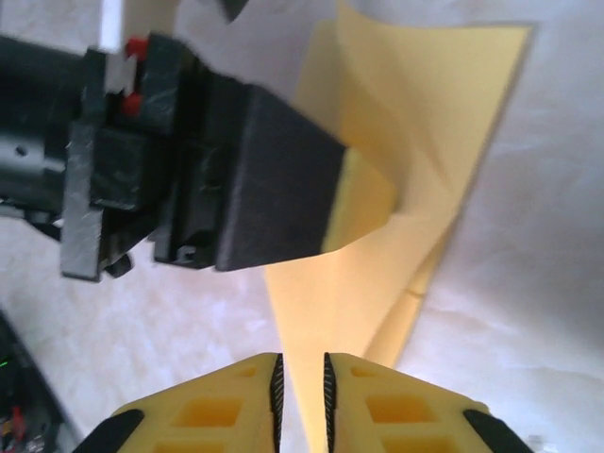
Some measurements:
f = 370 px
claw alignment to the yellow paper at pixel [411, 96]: 0.045 m to the right, 0.056 m up.
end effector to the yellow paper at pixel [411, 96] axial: 0.091 m.
